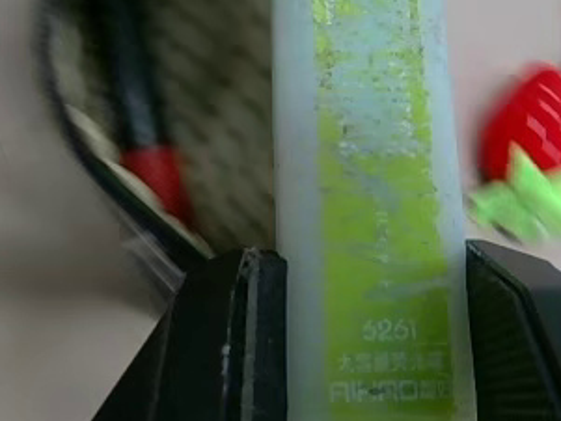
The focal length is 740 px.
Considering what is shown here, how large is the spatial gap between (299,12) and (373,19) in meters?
0.01

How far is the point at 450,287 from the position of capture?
9.3 cm

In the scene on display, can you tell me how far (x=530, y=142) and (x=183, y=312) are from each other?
375 millimetres

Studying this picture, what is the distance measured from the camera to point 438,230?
0.311 ft

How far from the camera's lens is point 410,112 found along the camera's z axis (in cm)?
9.9

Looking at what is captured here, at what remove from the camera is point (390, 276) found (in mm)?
93

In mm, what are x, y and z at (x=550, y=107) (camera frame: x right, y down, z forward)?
(160, -61, 432)

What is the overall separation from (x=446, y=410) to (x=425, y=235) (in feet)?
0.07

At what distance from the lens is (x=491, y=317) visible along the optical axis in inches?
3.31

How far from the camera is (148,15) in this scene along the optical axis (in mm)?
230

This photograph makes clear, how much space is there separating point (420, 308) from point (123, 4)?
0.17m

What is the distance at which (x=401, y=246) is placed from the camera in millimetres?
94

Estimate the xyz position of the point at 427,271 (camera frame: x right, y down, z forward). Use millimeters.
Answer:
(19, 8, 93)

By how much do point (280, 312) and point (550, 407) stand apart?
0.101ft

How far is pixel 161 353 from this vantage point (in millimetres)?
72

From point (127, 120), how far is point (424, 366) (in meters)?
0.16

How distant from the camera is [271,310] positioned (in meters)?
0.08

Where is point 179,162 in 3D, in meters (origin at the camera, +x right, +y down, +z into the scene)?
(-0.031, -0.015, 0.232)
